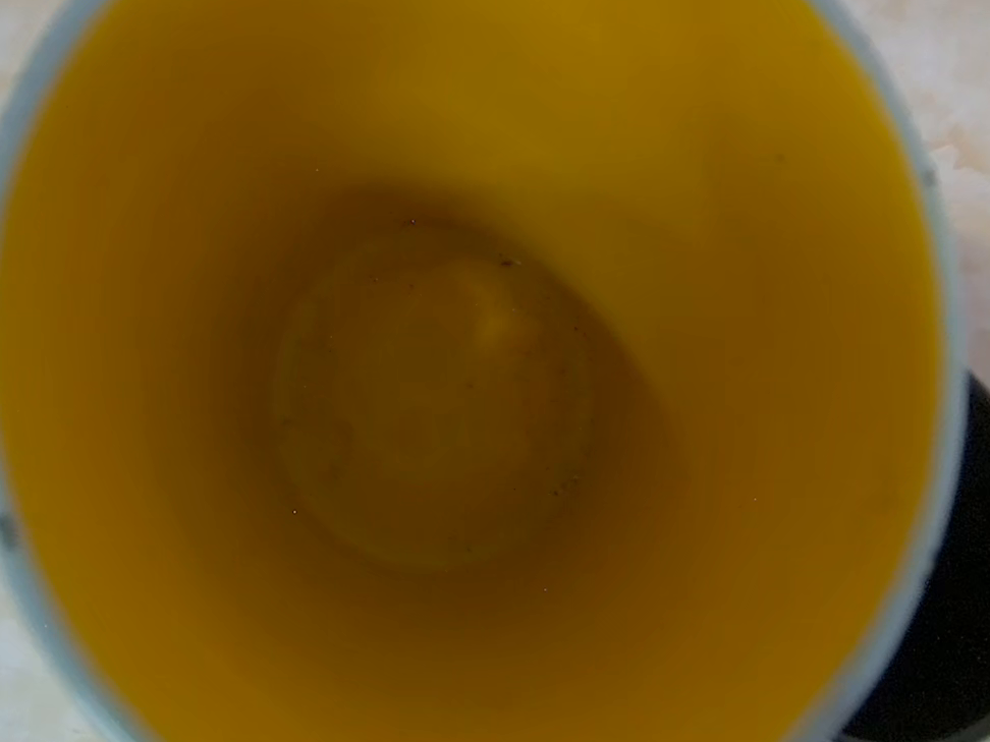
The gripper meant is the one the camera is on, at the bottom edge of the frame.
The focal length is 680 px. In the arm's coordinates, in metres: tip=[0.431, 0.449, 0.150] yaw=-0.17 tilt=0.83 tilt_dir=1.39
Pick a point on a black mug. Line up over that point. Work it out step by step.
Black mug: at (955, 685)
Going straight down, the gripper lands at: (457, 670)
Error right in the picture ≈ 0.101 m
Error up in the picture ≈ 0.001 m
Picture right, in the arm's axes = (cos(yaw), sin(yaw)) = (cos(-0.17), sin(-0.17)) = (0.986, -0.169)
Picture up, in the arm's axes = (-sin(yaw), cos(yaw)) = (0.169, 0.986)
Move = error right × picture right + error up × picture up = 0.101 × (0.986, -0.169) + 0.001 × (0.169, 0.986) = (0.100, -0.016) m
Goal = tip + move = (0.431, 0.449) + (0.100, -0.016) = (0.531, 0.433) m
Distance to move = √(0.100² + (-0.016)²) = 0.101 m
Lined up before moving (within 0.02 m)? 0.101 ≥ 0.02, so no
